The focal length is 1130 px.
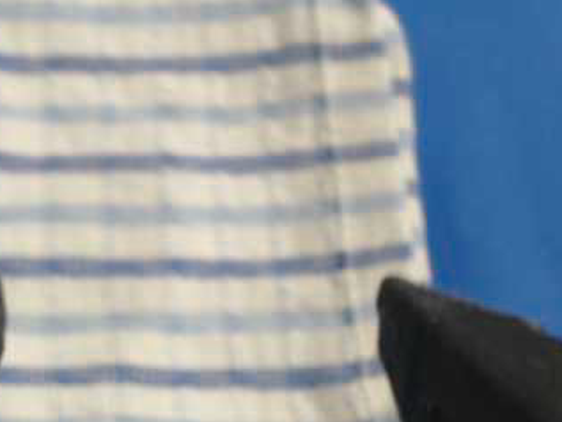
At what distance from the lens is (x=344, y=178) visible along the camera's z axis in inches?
11.00

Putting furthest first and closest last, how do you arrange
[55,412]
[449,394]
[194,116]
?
[194,116] > [55,412] > [449,394]

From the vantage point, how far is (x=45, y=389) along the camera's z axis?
0.801ft

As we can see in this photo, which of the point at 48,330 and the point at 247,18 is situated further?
the point at 247,18

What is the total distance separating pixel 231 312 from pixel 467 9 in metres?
0.11

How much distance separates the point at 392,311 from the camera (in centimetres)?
15.8

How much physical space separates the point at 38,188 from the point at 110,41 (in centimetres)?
4.4

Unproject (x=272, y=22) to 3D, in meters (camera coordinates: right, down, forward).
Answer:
(-0.002, -0.048, 0.289)

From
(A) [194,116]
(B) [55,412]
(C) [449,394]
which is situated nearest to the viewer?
(C) [449,394]

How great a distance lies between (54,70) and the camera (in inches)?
10.91

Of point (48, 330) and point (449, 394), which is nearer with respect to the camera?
point (449, 394)

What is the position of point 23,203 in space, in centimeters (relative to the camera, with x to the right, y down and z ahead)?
(-6.0, -0.2, 26.2)

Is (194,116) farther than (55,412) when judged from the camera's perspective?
Yes

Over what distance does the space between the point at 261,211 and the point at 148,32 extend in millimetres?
55

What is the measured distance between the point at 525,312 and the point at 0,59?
143mm

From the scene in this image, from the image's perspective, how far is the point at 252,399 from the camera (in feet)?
0.84

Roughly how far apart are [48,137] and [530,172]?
124 millimetres

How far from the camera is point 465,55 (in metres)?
0.31

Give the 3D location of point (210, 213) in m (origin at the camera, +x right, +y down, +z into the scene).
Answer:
(-0.017, 0.001, 0.271)

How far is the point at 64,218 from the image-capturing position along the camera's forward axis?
0.26 metres

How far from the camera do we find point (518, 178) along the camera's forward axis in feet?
0.97

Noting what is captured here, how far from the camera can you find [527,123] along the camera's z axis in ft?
1.00

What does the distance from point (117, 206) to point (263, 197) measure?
0.04 m
